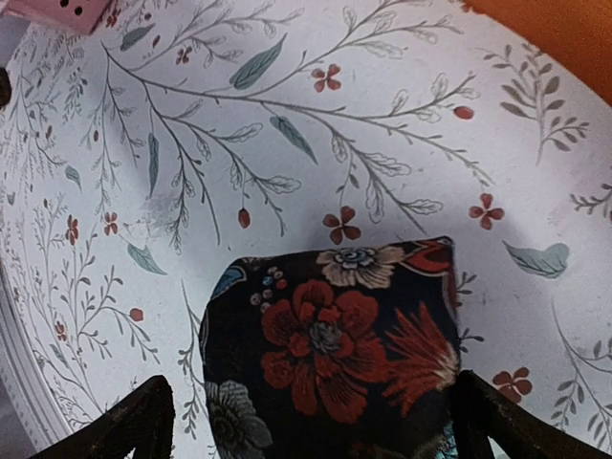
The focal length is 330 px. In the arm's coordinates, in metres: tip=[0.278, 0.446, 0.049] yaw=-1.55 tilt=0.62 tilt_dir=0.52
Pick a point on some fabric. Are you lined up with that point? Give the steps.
Fabric: at (330, 346)
Spot straight below the gripper: (311, 394)
Gap right in the image ≈ 0.014 m
Gap up in the image ≈ 0.024 m
Image right, in the arm's axes = (cos(yaw), sin(yaw)) = (cos(-1.55), sin(-1.55)) = (0.021, -1.000)
Image up, in the arm's axes = (-sin(yaw), cos(yaw)) = (1.000, 0.021)
Move = gap right × image right + gap up × image up = 0.014 × (0.021, -1.000) + 0.024 × (1.000, 0.021) = (0.024, -0.013) m
Target = tip + move = (0.278, 0.446) + (0.024, -0.013) = (0.302, 0.433) m
Distance to move = √(0.024² + (-0.013)²) = 0.027 m
Lined up (within 0.02 m)? 0.027 ≥ 0.02, so no
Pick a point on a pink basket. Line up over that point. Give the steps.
Pink basket: at (79, 14)
Spot straight below the gripper: (311, 394)
Gap right in the image ≈ -0.182 m
Gap up in the image ≈ 0.230 m
Image right, in the arm's axes = (cos(yaw), sin(yaw)) = (cos(-1.55), sin(-1.55)) = (0.021, -1.000)
Image up, in the arm's axes = (-sin(yaw), cos(yaw)) = (1.000, 0.021)
Move = gap right × image right + gap up × image up = -0.182 × (0.021, -1.000) + 0.230 × (1.000, 0.021) = (0.226, 0.187) m
Target = tip + move = (0.278, 0.446) + (0.226, 0.187) = (0.504, 0.633) m
Distance to move = √(0.226² + 0.187²) = 0.293 m
Already lined up (within 0.02 m)? 0.293 ≥ 0.02, so no
